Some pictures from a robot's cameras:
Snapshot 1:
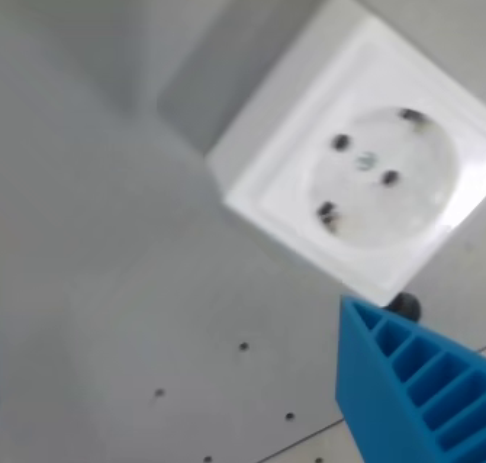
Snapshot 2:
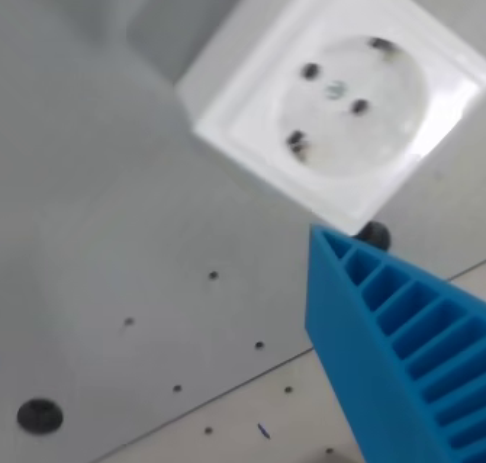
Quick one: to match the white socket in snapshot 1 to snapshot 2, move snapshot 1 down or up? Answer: up
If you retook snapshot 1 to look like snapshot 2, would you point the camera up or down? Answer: down
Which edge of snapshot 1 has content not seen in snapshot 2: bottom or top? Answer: top
